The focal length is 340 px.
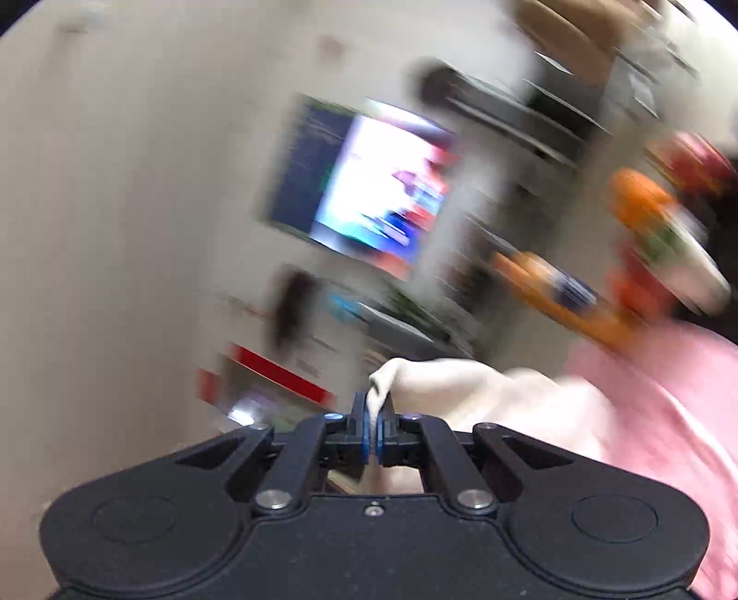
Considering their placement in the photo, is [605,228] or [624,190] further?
[605,228]

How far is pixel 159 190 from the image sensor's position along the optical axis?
6.442ft

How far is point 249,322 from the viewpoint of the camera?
300.1 centimetres

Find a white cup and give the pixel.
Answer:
(692, 272)

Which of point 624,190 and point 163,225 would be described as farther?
point 163,225

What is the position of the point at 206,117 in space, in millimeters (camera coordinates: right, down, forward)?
(-1245, -1482, 1974)

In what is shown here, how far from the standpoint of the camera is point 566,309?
478 millimetres

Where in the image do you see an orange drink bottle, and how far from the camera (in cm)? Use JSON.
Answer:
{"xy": [558, 295], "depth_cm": 47.4}

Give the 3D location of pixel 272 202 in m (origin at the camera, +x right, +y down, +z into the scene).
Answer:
(-0.840, -0.937, 2.571)

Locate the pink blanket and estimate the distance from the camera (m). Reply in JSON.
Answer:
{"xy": [655, 406], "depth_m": 0.380}

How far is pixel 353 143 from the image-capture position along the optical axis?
2.27 meters

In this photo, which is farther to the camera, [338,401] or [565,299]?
[338,401]

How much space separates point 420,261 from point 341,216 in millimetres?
685

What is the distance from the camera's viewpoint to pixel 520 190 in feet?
6.87

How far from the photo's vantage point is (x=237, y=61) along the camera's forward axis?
6.133ft

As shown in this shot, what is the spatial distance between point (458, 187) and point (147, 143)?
2.15m

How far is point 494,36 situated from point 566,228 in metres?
1.51

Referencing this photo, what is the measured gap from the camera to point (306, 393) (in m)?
3.13

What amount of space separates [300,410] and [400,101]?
9.541 ft

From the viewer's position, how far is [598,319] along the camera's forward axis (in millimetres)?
470
